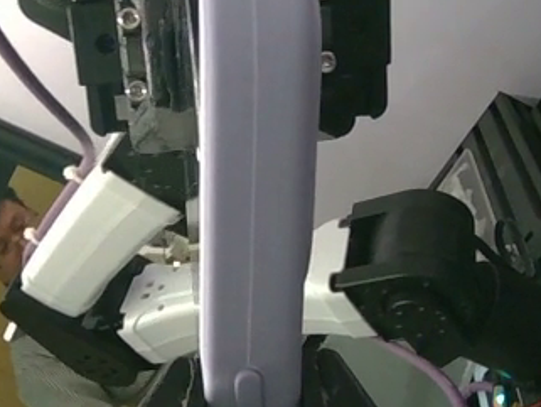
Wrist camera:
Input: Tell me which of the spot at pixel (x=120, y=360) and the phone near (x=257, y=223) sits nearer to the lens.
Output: The phone near (x=257, y=223)
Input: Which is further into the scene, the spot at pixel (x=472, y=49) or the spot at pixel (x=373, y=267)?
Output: The spot at pixel (x=472, y=49)
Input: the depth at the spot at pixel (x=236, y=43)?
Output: 7.0 cm
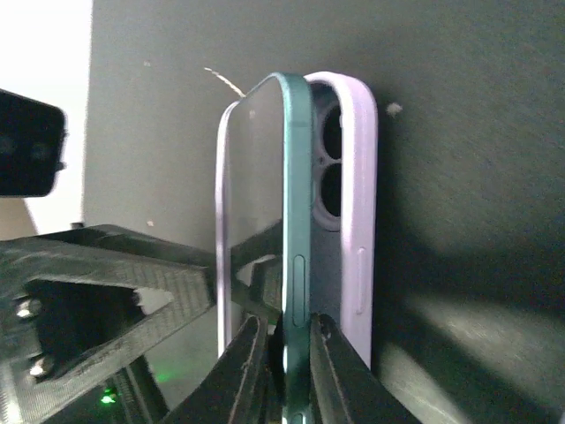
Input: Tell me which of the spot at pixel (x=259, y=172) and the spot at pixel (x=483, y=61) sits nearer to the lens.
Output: The spot at pixel (x=483, y=61)
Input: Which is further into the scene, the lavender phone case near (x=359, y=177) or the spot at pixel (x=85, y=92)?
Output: The spot at pixel (x=85, y=92)
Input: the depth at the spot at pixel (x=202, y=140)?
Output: 18.3 cm
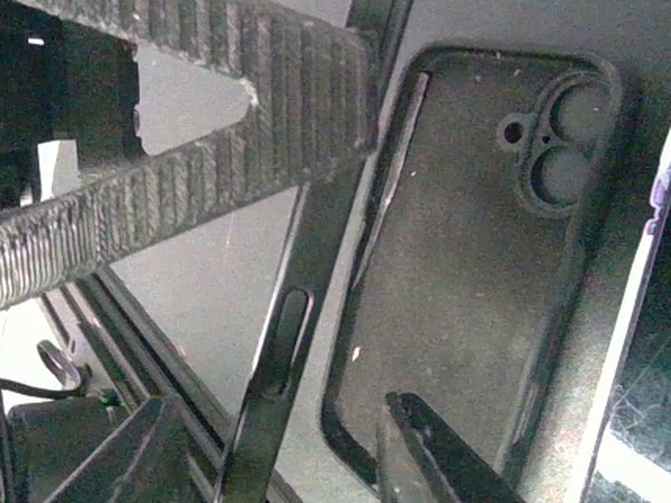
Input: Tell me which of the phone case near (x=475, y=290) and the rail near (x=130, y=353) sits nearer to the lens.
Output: The phone case
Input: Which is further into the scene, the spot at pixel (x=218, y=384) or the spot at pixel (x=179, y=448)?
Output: The spot at pixel (x=218, y=384)
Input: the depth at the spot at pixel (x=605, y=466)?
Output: 15.8 cm
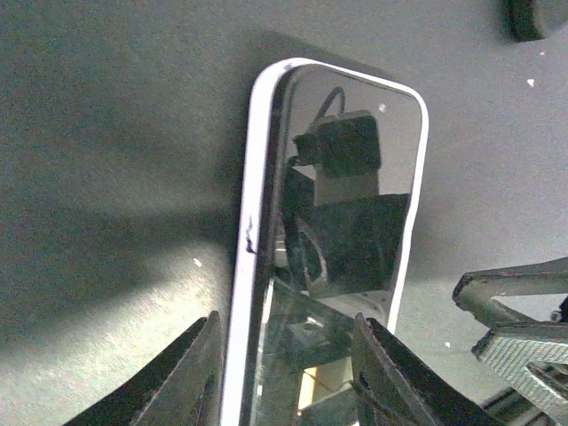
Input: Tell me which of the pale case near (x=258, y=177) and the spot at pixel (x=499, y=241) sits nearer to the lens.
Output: The pale case near (x=258, y=177)
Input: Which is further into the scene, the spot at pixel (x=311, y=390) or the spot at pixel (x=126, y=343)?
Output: The spot at pixel (x=311, y=390)
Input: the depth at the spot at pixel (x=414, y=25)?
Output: 14.4 cm
